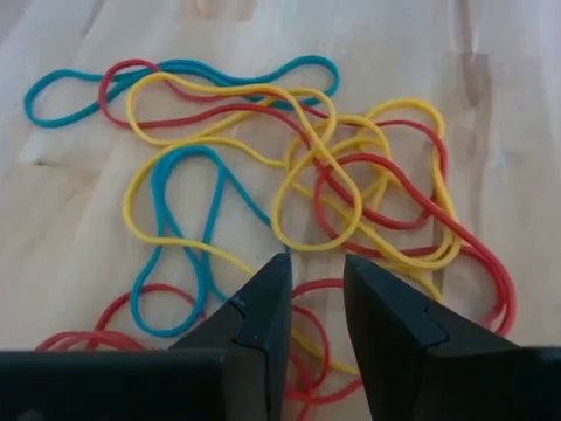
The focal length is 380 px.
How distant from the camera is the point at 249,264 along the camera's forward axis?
0.431 ft

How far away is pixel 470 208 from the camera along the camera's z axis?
0.431 ft

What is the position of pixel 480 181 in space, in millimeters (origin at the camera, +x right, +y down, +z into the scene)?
(72, -10, 136)

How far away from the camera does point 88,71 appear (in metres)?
0.185

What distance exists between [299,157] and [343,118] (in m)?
0.023

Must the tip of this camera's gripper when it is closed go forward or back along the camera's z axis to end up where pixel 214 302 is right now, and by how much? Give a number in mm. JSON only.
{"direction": "forward", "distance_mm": 18}

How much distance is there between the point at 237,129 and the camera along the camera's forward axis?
158 millimetres

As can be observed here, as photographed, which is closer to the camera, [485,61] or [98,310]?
[98,310]

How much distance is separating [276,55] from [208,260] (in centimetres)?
10.1

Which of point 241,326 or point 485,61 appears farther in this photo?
point 485,61

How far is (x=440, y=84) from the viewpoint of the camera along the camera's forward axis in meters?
0.157

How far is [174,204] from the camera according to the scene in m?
0.146

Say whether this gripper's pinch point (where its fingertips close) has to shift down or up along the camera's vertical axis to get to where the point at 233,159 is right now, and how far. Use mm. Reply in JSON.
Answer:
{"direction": "up", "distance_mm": 38}

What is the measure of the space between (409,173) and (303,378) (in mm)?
80

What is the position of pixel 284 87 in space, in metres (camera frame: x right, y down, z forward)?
(0.002, -0.054, 0.166)

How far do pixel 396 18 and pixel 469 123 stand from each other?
67mm

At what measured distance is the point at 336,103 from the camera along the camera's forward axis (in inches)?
6.24

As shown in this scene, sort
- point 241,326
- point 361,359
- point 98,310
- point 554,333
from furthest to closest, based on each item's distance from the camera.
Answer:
point 98,310 → point 554,333 → point 361,359 → point 241,326

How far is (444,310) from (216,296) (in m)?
0.077

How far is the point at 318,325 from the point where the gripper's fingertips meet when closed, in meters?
0.020

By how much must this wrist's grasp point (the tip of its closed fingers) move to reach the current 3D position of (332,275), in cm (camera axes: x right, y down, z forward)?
(0.5, 0.3, 1.7)

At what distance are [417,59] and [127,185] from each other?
0.439 feet

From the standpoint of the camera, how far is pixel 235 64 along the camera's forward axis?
0.176m

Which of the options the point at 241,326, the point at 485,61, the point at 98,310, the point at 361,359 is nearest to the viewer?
the point at 241,326

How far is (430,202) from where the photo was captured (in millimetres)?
126

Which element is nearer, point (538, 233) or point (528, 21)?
point (538, 233)

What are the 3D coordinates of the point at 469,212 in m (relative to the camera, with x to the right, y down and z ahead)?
(0.066, 0.001, 0.131)
